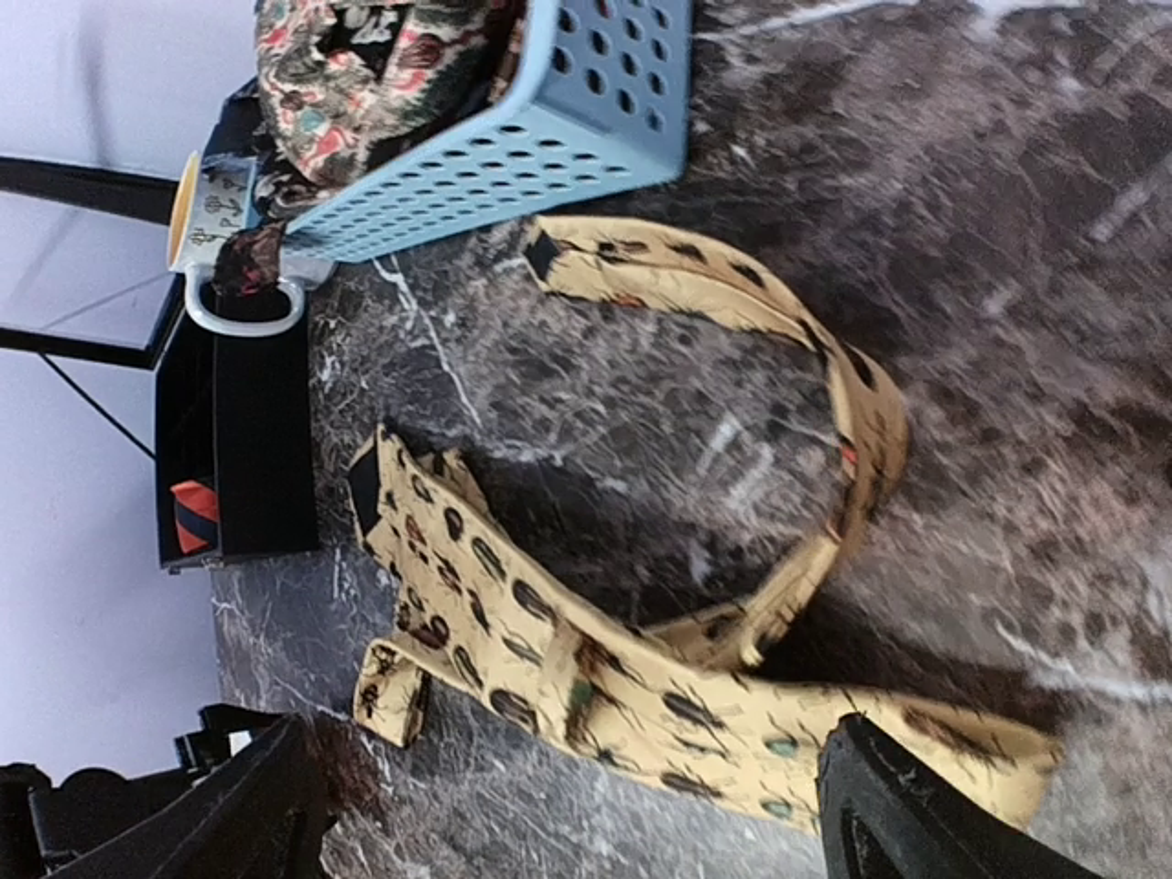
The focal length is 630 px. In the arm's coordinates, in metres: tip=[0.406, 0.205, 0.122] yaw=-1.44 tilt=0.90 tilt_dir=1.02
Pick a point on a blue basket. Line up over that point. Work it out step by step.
Blue basket: pixel (588, 123)
Going straight down, the gripper lands at: (829, 630)
Error right in the image ≈ -0.043 m
Error up in the image ≈ 0.152 m
Image right, in the arm's axes = (cos(yaw), sin(yaw)) = (cos(-1.44), sin(-1.44)) = (0.130, -0.991)
Image up, in the arm's axes = (-sin(yaw), cos(yaw)) = (0.991, 0.130)
Move = error right × image right + error up × image up = -0.043 × (0.130, -0.991) + 0.152 × (0.991, 0.130) = (0.145, 0.062) m
Goal = tip + move = (0.406, 0.205) + (0.145, 0.062) = (0.551, 0.267) m
Length of the move = √(0.145² + 0.062²) = 0.158 m
Lined up to begin with (within 0.02 m)? 0.158 ≥ 0.02, so no
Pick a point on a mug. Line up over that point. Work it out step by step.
Mug: pixel (213, 206)
Going straight down, the gripper lands at: (829, 630)
Error right in the image ≈ -0.319 m
Error up in the image ≈ 0.220 m
Image right, in the arm's axes = (cos(yaw), sin(yaw)) = (cos(-1.44), sin(-1.44)) = (0.130, -0.991)
Image up, in the arm's axes = (-sin(yaw), cos(yaw)) = (0.991, 0.130)
Move = error right × image right + error up × image up = -0.319 × (0.130, -0.991) + 0.220 × (0.991, 0.130) = (0.177, 0.345) m
Goal = tip + move = (0.406, 0.205) + (0.177, 0.345) = (0.583, 0.550) m
Length of the move = √(0.177² + 0.345²) = 0.388 m
Lined up to begin with (within 0.02 m)? 0.388 ≥ 0.02, so no
